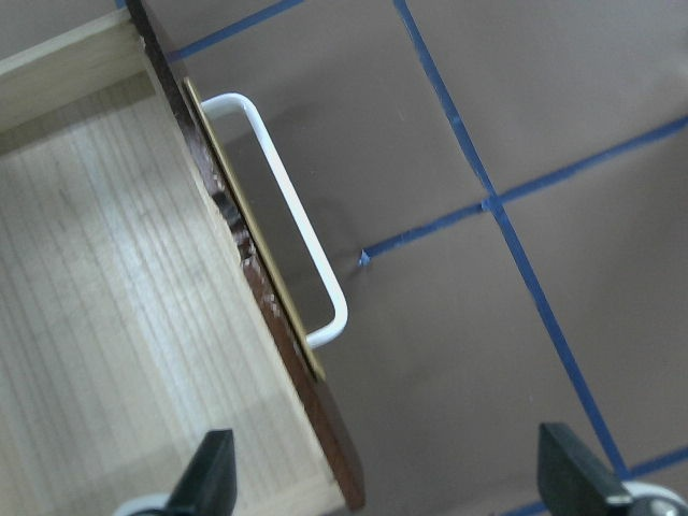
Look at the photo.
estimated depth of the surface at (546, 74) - 425 millimetres.
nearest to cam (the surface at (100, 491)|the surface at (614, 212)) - The surface at (100, 491).
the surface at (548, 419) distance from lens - 400 millimetres.
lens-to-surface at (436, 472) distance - 407 millimetres.
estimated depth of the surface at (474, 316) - 414 millimetres.
